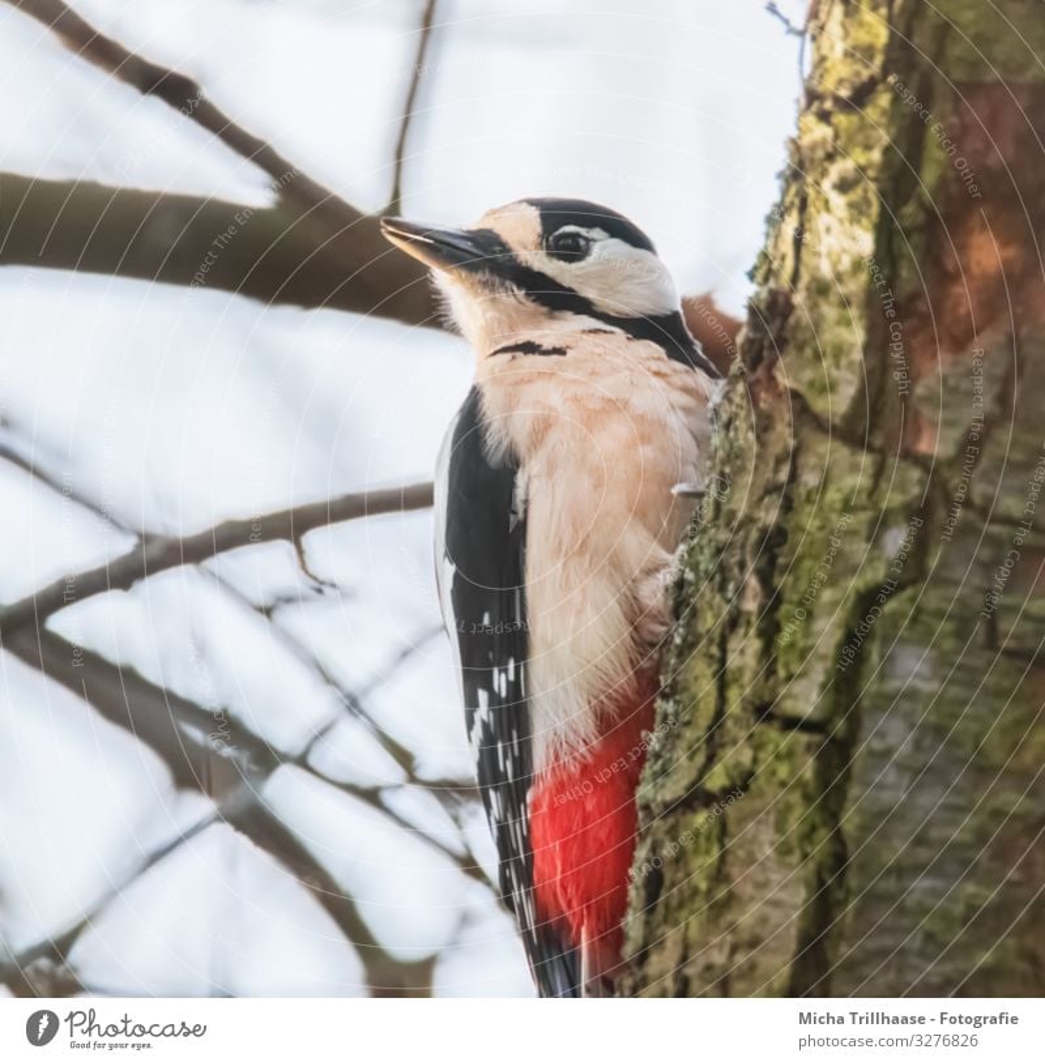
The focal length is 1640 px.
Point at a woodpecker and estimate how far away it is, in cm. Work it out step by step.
Location: (564, 545)
Opposite edges: (558, 199), (564, 996)
Span in the image = sqrt((564 - 558)^2 + (996 - 199)^2) = 797 px
Actual span: about 16.5 cm
Depth = focal length * actual span / span in the image = 1640 * 16.5 / 797 = 34.0 cm
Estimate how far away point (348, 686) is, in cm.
34.3
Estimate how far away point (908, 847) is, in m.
0.270
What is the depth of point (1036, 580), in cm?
27.5
